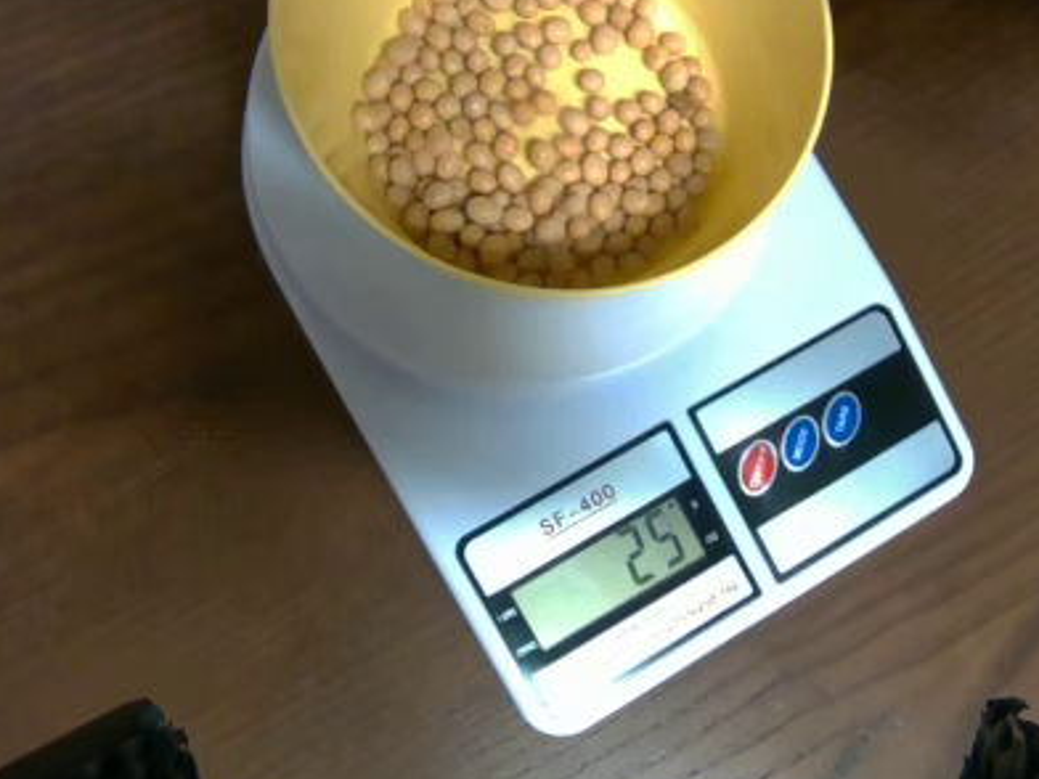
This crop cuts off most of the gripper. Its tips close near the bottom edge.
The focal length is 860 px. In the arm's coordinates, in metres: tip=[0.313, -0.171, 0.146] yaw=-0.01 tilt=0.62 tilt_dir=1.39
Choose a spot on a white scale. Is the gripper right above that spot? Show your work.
White scale: at (637, 502)
Where the gripper would land: (520, 669)
Gap right in the image ≈ 0.031 m
Gap up in the image ≈ 0.045 m
Image right, in the arm's axes = (cos(yaw), sin(yaw)) = (cos(-0.01), sin(-0.01)) = (1.000, -0.010)
Image up, in the arm's axes = (-sin(yaw), cos(yaw)) = (0.010, 1.000)
Move = gap right × image right + gap up × image up = 0.031 × (1.000, -0.010) + 0.045 × (0.010, 1.000) = (0.031, 0.045) m
New position = tip + move = (0.313, -0.171) + (0.031, 0.045) = (0.344, -0.126) m
Length of the move = √(0.031² + 0.045²) = 0.055 m
Lined up (within 0.02 m)? 0.055 ≥ 0.02, so no
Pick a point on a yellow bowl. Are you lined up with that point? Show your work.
Yellow bowl: at (754, 25)
Where the gripper would land: (520, 669)
Gap right in the image ≈ 0.050 m
Gap up in the image ≈ 0.157 m
Image right, in the arm's axes = (cos(yaw), sin(yaw)) = (cos(-0.01), sin(-0.01)) = (1.000, -0.010)
Image up, in the arm's axes = (-sin(yaw), cos(yaw)) = (0.010, 1.000)
Move = gap right × image right + gap up × image up = 0.050 × (1.000, -0.010) + 0.157 × (0.010, 1.000) = (0.052, 0.157) m
New position = tip + move = (0.313, -0.171) + (0.052, 0.157) = (0.365, -0.014) m
Length of the move = √(0.052² + 0.157²) = 0.165 m
Lined up (within 0.02 m)? 0.165 ≥ 0.02, so no
